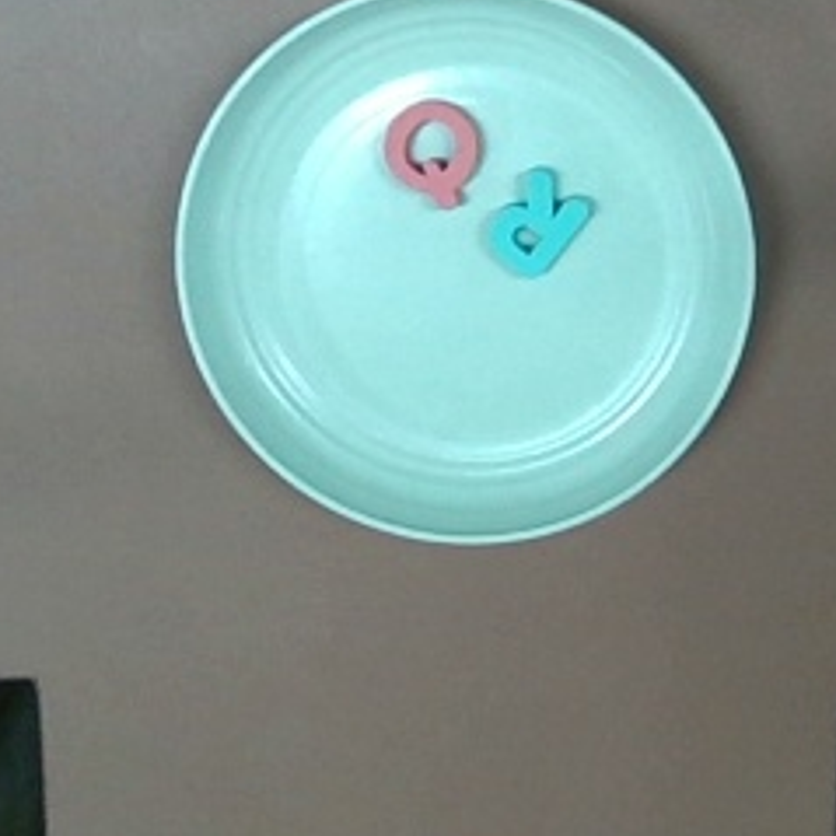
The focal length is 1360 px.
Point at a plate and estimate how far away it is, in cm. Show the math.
Location: (466, 257)
Edge pixels: (176, 260), (753, 260)
Size in the image = 753 - 176 = 577 px
True size ≈ 19.9 cm
Distance = focal length · true size / size in the image = 1360 · 19.9 / 577 = 46.9 cm
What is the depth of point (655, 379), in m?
0.484
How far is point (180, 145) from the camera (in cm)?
48.8
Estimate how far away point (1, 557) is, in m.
0.526
